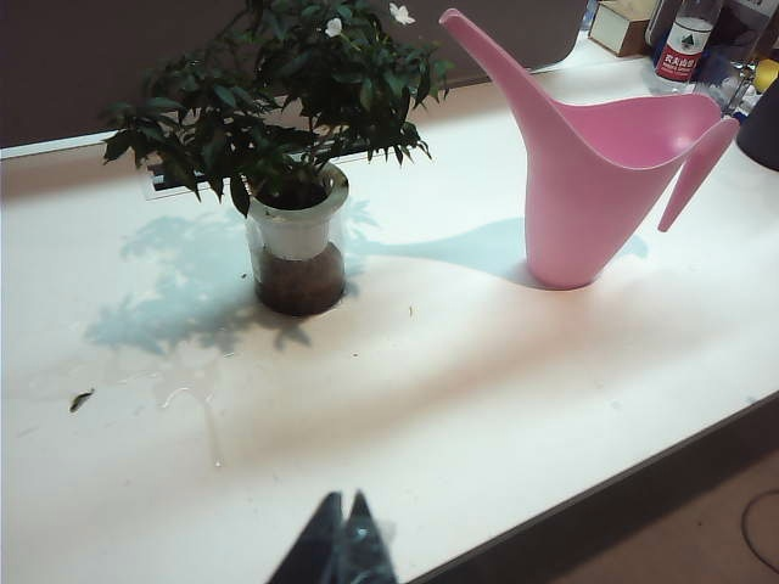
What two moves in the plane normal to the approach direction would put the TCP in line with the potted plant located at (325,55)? Left by 52 mm; up by 33 mm
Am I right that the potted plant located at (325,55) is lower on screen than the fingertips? No
